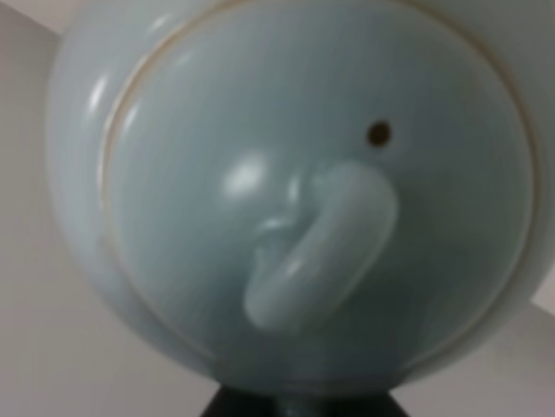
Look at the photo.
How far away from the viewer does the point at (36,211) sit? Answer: 16.2 in
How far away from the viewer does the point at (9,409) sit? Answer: 15.2 in
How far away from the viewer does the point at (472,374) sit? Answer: 15.2 in
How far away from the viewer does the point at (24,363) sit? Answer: 15.4 in
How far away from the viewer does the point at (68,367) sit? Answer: 15.6 in
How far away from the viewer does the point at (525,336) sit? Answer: 15.4 in
